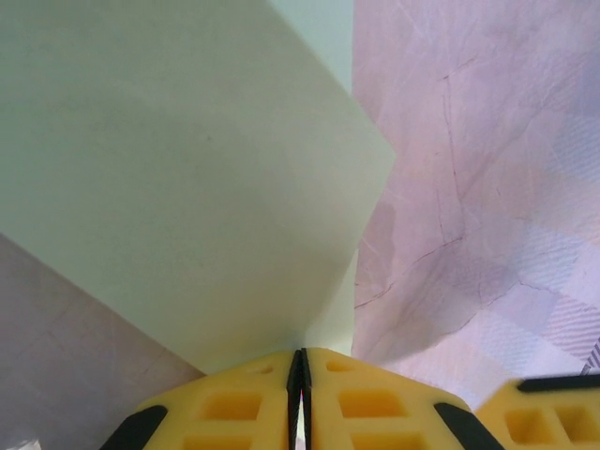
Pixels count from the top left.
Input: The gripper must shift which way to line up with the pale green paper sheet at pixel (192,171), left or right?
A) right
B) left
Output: B)
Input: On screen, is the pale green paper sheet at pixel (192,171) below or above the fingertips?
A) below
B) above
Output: B)
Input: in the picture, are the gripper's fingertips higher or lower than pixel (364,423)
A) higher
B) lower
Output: A)
